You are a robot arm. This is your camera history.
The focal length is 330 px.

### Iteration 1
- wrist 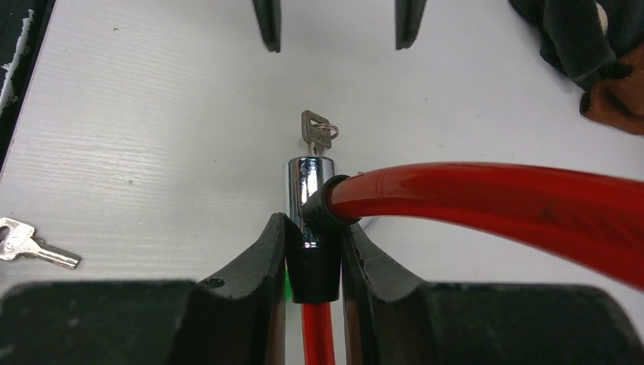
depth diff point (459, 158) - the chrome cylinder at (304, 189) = 147 mm
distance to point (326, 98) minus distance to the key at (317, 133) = 86 mm
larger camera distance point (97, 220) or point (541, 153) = point (541, 153)

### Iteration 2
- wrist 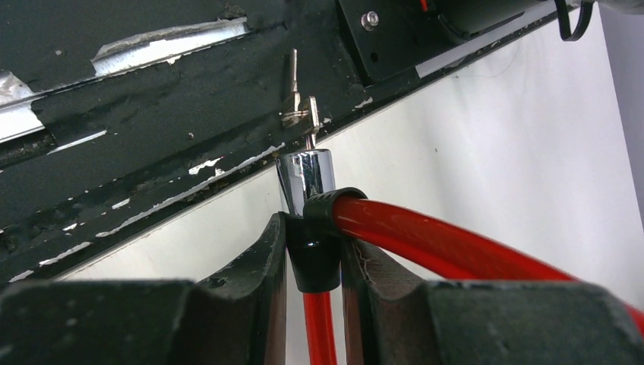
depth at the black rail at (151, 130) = 146 mm
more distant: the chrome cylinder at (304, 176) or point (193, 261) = point (193, 261)

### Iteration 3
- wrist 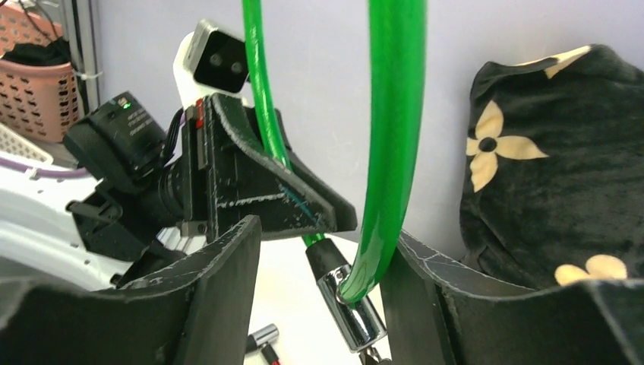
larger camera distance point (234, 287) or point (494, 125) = point (494, 125)
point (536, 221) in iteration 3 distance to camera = 487 mm
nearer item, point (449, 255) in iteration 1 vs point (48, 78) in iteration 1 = point (48, 78) in iteration 1

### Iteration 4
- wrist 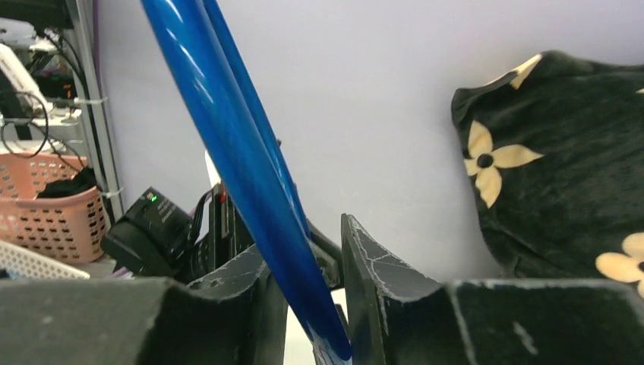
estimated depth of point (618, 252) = 446 mm
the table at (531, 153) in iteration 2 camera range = 309 mm
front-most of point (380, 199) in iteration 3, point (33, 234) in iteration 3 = point (380, 199) in iteration 3

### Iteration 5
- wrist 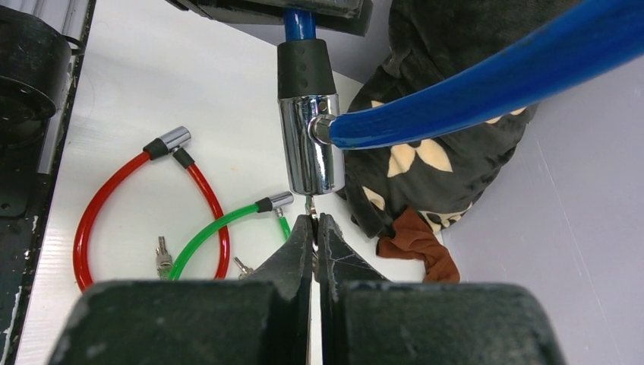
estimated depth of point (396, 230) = 601 mm
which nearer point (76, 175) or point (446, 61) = point (76, 175)
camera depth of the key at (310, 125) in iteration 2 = 184 mm
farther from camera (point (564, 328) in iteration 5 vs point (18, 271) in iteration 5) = point (564, 328) in iteration 5
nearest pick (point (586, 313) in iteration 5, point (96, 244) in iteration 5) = point (96, 244) in iteration 5
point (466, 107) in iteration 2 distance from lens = 261 mm
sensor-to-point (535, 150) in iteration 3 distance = 485 mm
